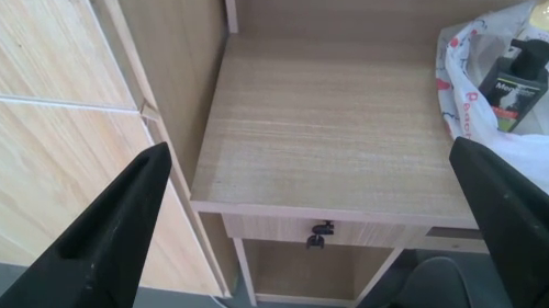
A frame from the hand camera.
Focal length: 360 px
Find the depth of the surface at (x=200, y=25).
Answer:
51.2 cm
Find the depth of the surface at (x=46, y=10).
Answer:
29.1 cm
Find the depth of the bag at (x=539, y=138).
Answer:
38.2 cm
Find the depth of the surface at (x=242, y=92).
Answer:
55.3 cm
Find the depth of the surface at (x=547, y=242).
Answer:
8.3 cm
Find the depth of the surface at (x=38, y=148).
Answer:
46.6 cm
